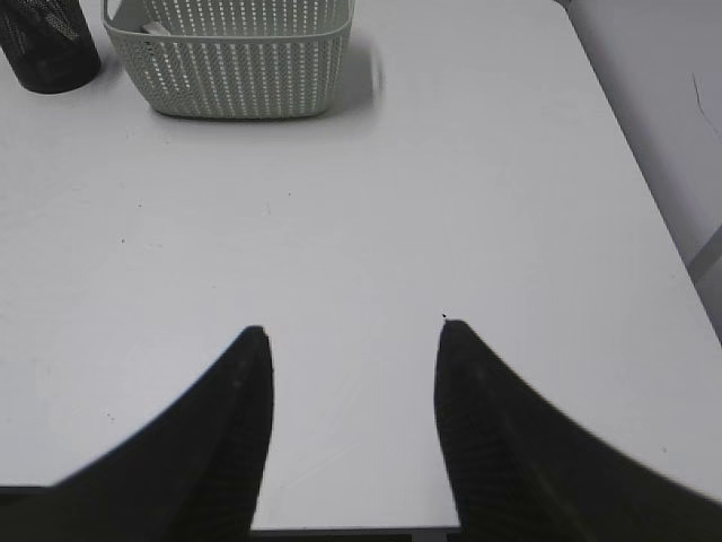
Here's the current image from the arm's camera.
Operator: Depth-wise, the sage-green basket at (x=231, y=58) or pixel (x=689, y=472): which comes first?
Robot: Pixel (x=689, y=472)
Operator: Estimate the depth separation of pixel (x=104, y=172) relative to pixel (x=244, y=276).
Robot: 62 mm
Operator: Camera distance of pixel (x=94, y=190)?
Robot: 452 mm
